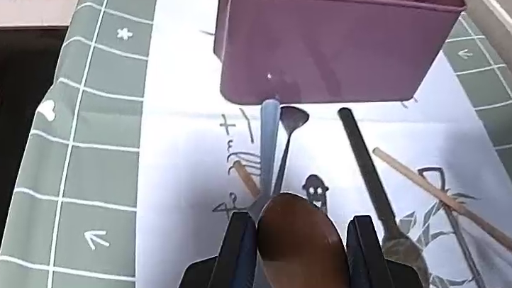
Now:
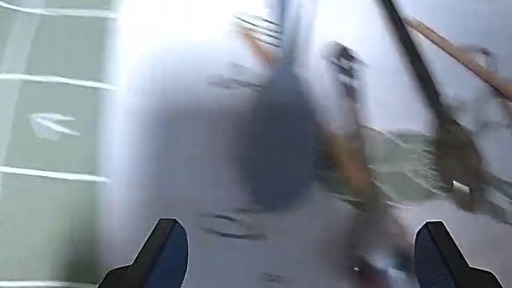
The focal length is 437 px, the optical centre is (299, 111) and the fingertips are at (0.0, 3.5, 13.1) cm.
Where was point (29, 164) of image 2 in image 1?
[73, 266]
